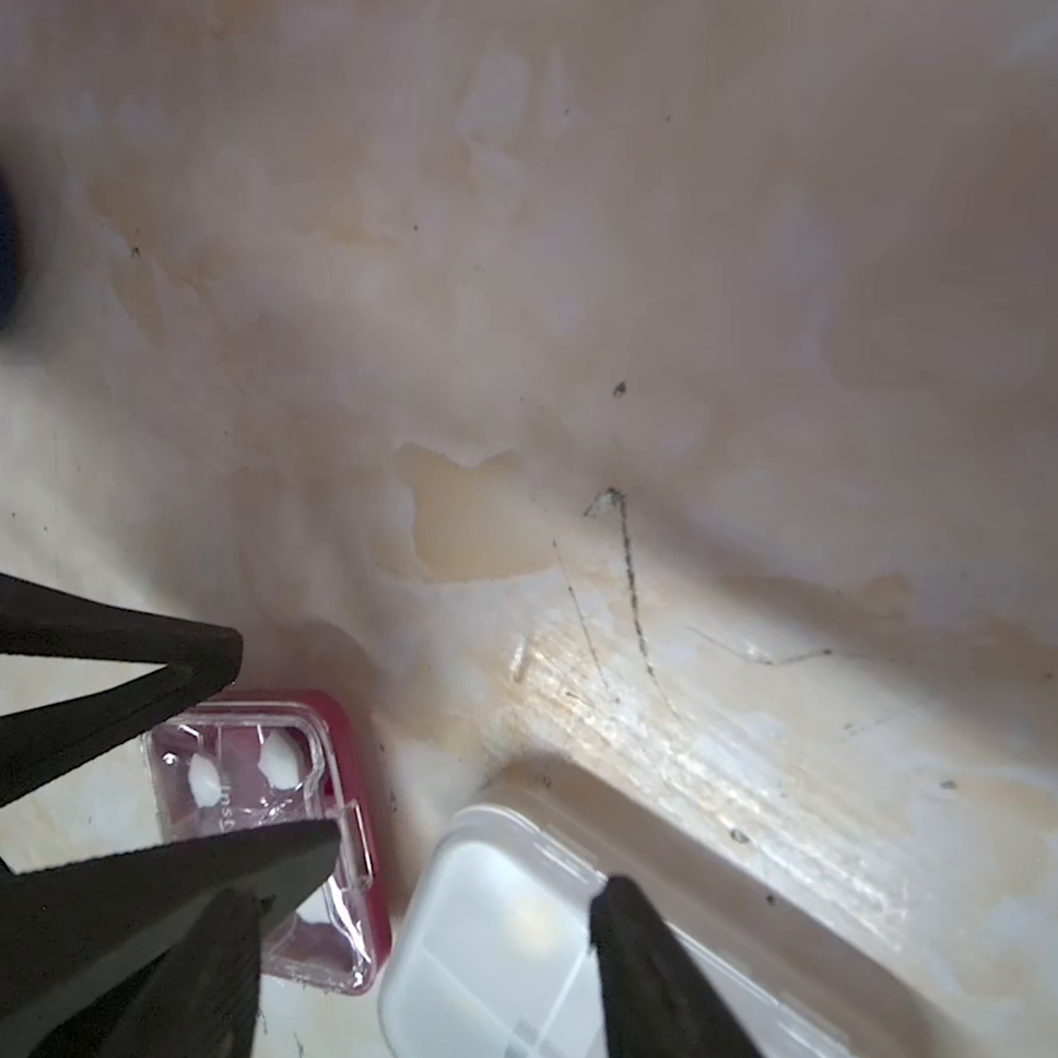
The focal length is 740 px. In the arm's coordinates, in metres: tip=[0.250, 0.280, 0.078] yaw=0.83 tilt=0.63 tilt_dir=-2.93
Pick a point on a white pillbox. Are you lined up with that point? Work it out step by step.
White pillbox: at (490, 967)
Spot straight below the gripper: (601, 742)
Error right in the image ≈ -0.016 m
Error up in the image ≈ -0.043 m
Image right, in the arm's axes = (cos(yaw), sin(yaw)) = (cos(0.83), sin(0.83)) = (0.675, 0.738)
Image up, in the arm's axes = (-sin(yaw), cos(yaw)) = (-0.738, 0.675)
Move = error right * image right + error up * image up = -0.016 * (0.675, 0.738) + (-0.043) * (-0.738, 0.675) = (0.021, -0.041) m
Target = tip + move = (0.250, 0.280) + (0.021, -0.041) = (0.271, 0.239) m
Distance to move = sqrt(0.021^2 + (-0.041)^2) = 0.046 m
Lined up (within 0.02 m)? 0.046 >= 0.02, so no
